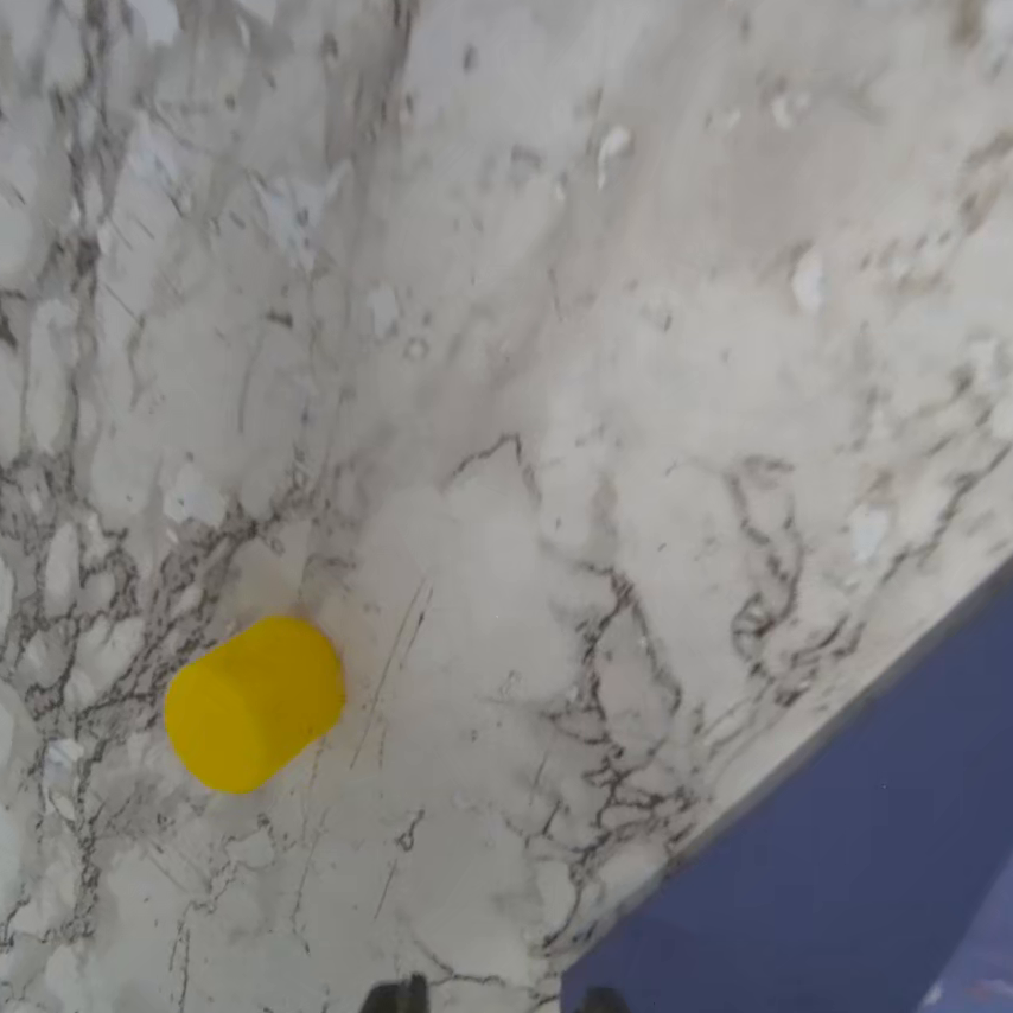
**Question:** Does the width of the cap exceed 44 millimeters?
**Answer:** nope

